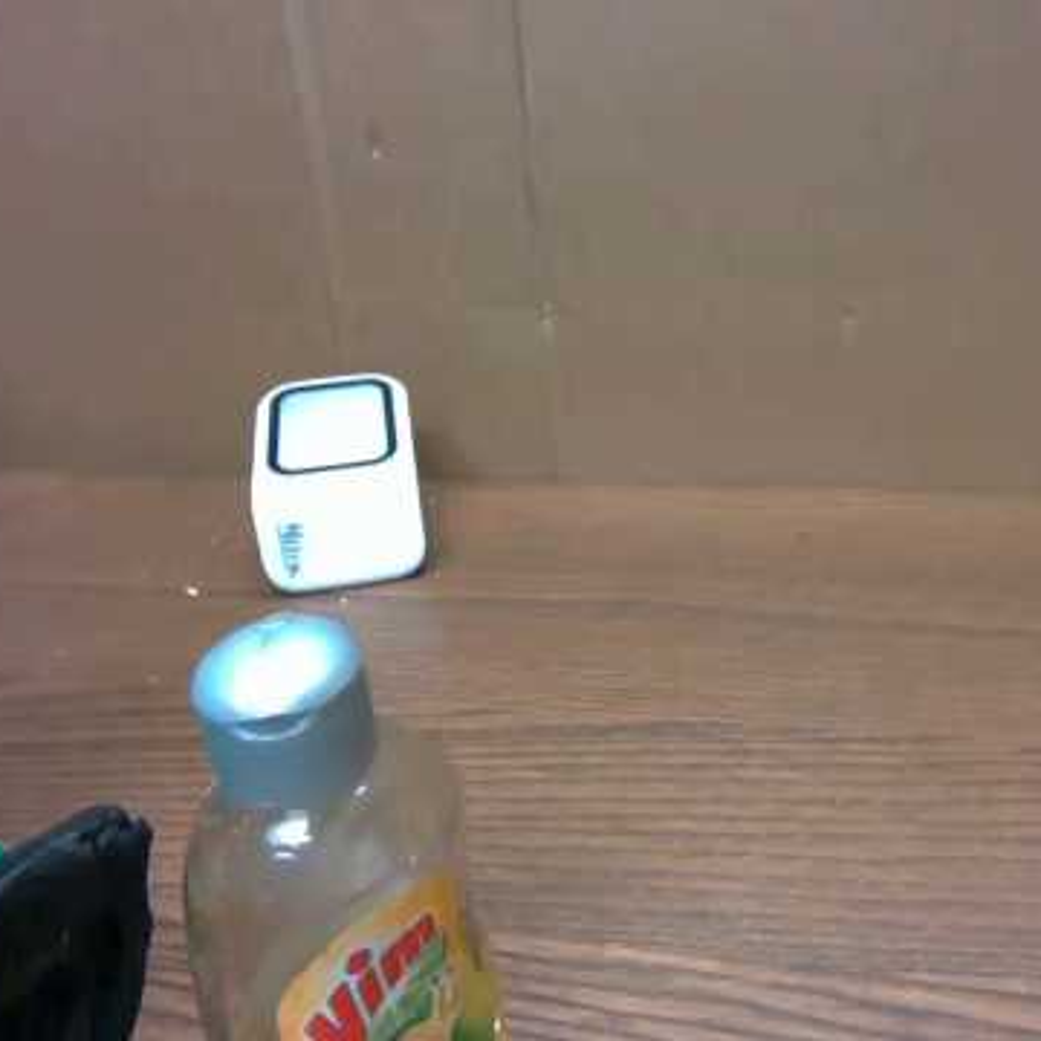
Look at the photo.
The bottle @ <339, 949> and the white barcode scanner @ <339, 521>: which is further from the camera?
the white barcode scanner

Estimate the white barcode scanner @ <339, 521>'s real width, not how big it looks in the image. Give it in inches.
3.4 in

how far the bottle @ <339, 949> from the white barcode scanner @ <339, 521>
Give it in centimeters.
35.9 cm

